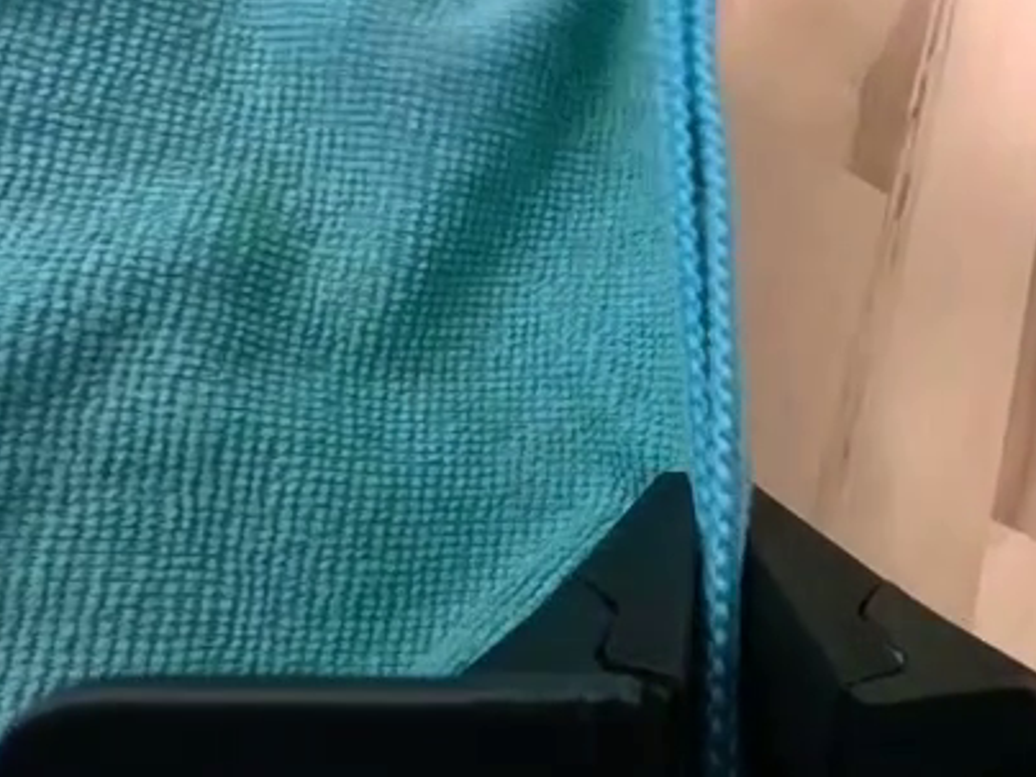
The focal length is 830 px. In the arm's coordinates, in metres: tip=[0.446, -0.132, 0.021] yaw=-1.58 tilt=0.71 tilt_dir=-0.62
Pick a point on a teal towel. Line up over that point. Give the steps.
Teal towel: at (226, 288)
Where the gripper would land: (652, 522)
Offset right in the image ≈ -0.061 m
Offset up in the image ≈ 0.029 m
Image right, in the arm's axes = (cos(yaw), sin(yaw)) = (cos(-1.58), sin(-1.58)) = (-0.009, -1.000)
Image up, in the arm's axes = (-sin(yaw), cos(yaw)) = (1.000, -0.009)
Move = offset right · image right + offset up · image up = -0.061 · (-0.009, -1.000) + 0.029 · (1.000, -0.009) = (0.030, 0.061) m
New position = tip + move = (0.446, -0.132) + (0.030, 0.061) = (0.476, -0.071) m
Distance to move = √(0.030² + 0.061²) = 0.068 m
Lined up before moving (within 0.02 m)? 0.068 ≥ 0.02, so no
